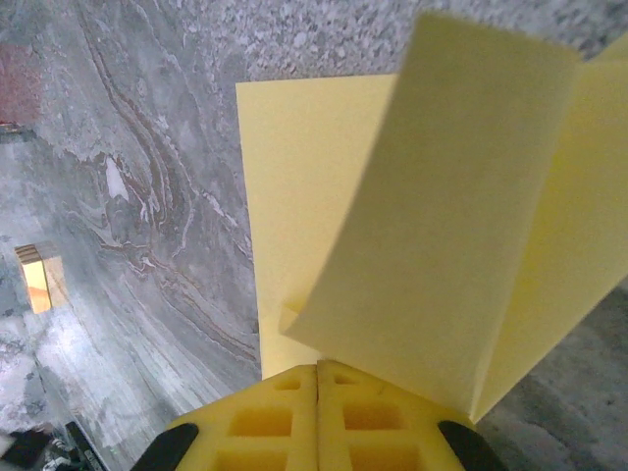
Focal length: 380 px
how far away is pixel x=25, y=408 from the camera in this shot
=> Depth: 62.7 cm.
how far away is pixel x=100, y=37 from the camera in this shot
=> Depth: 13.5 cm.
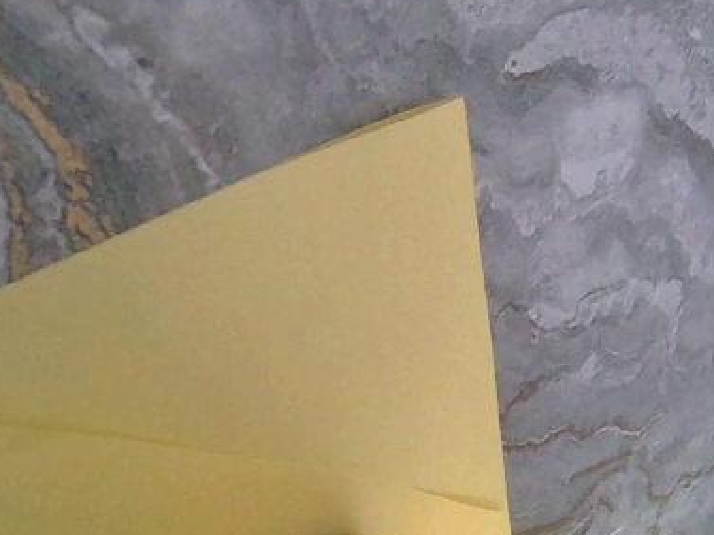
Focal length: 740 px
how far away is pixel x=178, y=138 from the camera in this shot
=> Depth: 6.5 cm.
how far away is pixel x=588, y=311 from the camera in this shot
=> Depth: 12.1 cm.
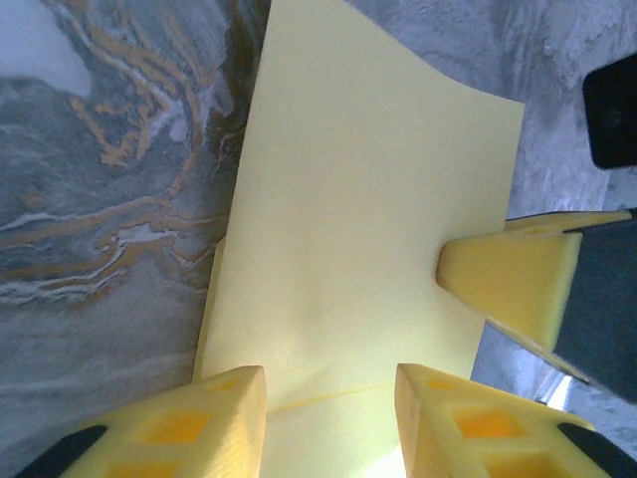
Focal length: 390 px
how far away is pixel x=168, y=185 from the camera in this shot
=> Depth: 7.9 cm.
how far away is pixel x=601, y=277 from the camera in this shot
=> Depth: 10.9 cm.
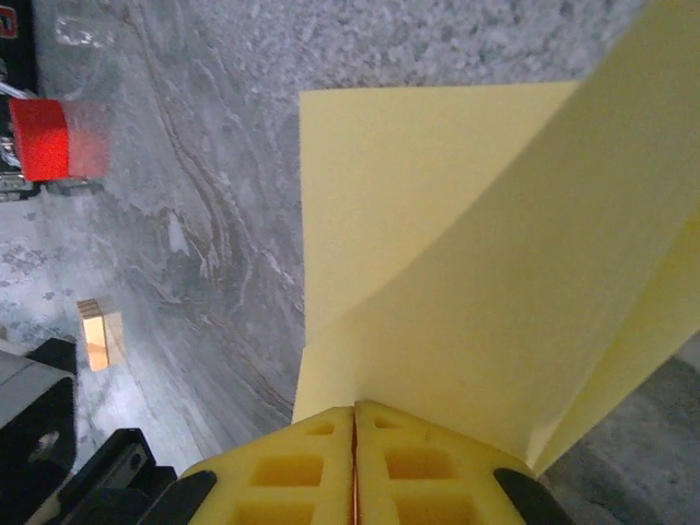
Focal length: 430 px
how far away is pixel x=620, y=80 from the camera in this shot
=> Depth: 4.9 cm.
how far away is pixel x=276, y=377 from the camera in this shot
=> Depth: 13.3 cm.
